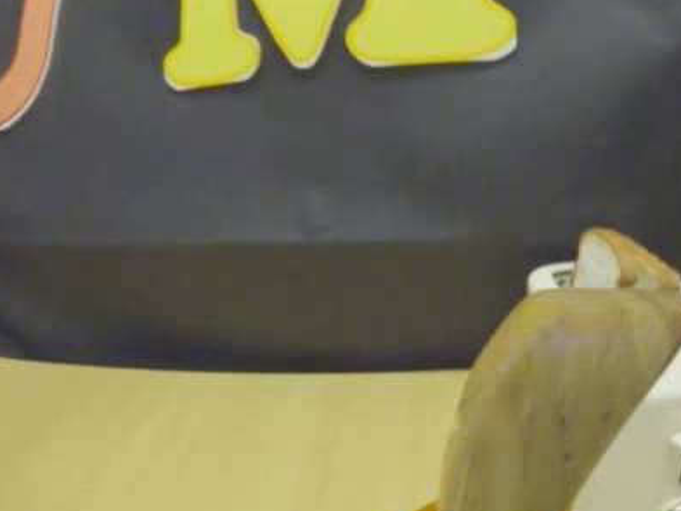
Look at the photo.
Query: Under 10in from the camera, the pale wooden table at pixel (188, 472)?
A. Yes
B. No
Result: B.
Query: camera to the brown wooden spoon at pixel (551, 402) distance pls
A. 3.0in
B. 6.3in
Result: A.
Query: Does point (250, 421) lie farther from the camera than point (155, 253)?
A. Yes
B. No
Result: B.
